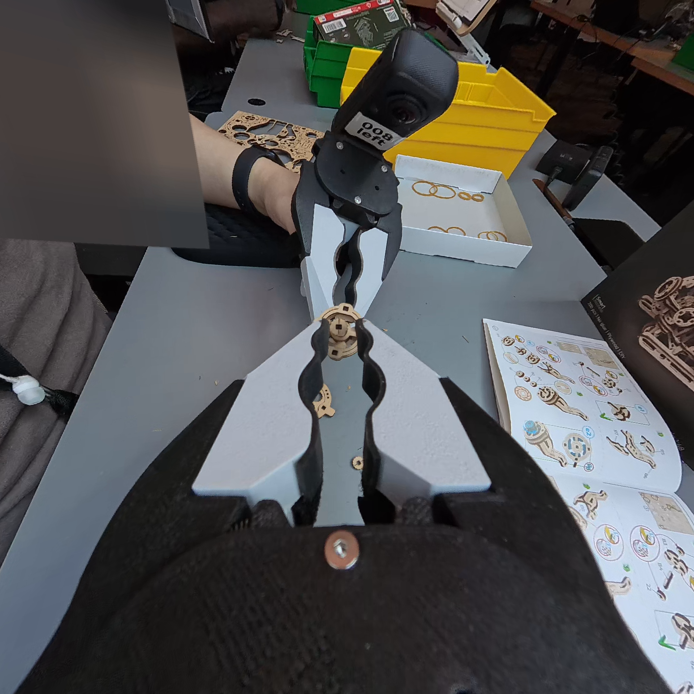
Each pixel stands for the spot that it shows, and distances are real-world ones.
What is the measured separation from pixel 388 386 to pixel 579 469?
243mm

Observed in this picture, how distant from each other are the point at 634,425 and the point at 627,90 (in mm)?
2749

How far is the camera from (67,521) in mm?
186

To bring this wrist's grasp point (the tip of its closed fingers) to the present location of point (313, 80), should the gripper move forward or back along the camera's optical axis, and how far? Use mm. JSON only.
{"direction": "forward", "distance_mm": 431}

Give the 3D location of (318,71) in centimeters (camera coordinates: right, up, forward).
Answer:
(-5.7, 54.1, 57.3)

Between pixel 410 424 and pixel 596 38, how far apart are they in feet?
8.833

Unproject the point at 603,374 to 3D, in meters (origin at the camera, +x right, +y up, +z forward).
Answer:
(0.252, -0.027, 0.287)

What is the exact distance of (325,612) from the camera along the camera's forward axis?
43 millimetres

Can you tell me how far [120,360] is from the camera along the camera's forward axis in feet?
0.818

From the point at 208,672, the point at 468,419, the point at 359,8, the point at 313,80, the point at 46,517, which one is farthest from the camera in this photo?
the point at 359,8

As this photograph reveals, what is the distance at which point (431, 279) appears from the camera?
1.152ft

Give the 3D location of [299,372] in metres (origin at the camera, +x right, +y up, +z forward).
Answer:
(-0.016, -0.008, 0.098)

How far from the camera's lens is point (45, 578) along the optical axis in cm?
17.0

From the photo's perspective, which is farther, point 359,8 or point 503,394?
point 359,8

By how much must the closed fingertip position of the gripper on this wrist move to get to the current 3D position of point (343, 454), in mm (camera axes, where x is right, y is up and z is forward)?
(-1, -97, 75)

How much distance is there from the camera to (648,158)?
1906 mm

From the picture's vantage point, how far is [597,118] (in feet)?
9.013

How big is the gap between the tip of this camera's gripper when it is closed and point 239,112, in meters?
0.586

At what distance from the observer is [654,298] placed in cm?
27.7

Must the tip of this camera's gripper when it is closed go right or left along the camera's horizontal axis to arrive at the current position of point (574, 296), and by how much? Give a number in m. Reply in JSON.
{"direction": "right", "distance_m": 0.285}

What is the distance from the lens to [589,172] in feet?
1.420

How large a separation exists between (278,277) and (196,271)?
88mm

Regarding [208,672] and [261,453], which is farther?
[261,453]

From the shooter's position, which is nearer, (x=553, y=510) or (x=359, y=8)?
(x=553, y=510)

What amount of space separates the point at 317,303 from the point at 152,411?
157mm

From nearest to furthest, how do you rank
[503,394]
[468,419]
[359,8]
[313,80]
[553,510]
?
1. [553,510]
2. [468,419]
3. [503,394]
4. [313,80]
5. [359,8]

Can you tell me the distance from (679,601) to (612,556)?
0.146 ft
